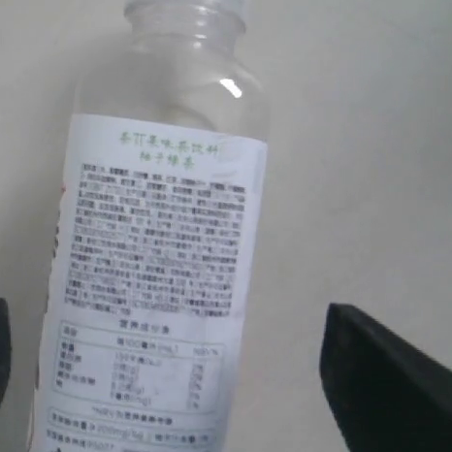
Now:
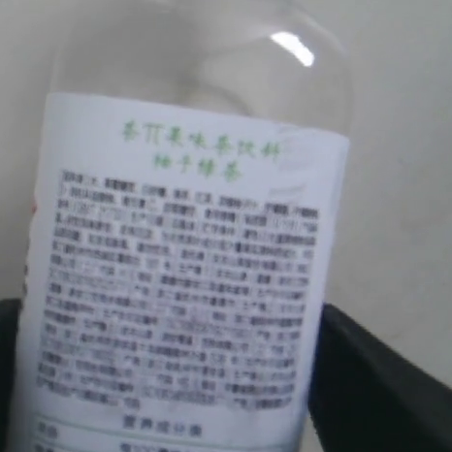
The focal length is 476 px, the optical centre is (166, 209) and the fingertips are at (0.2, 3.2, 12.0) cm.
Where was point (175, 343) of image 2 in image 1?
[153, 272]
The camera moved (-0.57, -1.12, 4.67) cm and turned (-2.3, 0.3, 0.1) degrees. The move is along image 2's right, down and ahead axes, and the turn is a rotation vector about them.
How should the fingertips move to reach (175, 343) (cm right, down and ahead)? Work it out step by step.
Match in image 1: (153, 272)
Lens distortion: small
Without the rotation = (153, 272) rotated by (2.3, -0.3, -0.1) degrees = (151, 253)
Parallax in y = 253 − 343 = -90 px
Pixels from centre = 253 − 209 = 44 px
Depth = (focal length × move down − pixels from centre × move ahead) ÷ parallax = (476 × (-1.12) − 44 × 4.67) ÷ (-90) = (-533.12 − 205.48) ÷ (-90) = -738.6 ÷ (-90) = 8.2 cm
Right of the camera = (x − centre x) × depth ÷ focal length = (175 − 166) × 8.2 ÷ 476 = 0.2 cm
Down from the camera = (y − centre y) × depth ÷ focal length = (343 − 209) × 8.2 ÷ 476 = 2.3 cm
From the fingertips = (right, down, depth) − fingertips = (0.2, 2.3, 8.2) − (0.2, 3.2, 12.0) = (0.0, -0.9, -3.8) cm
Between the fingers? no
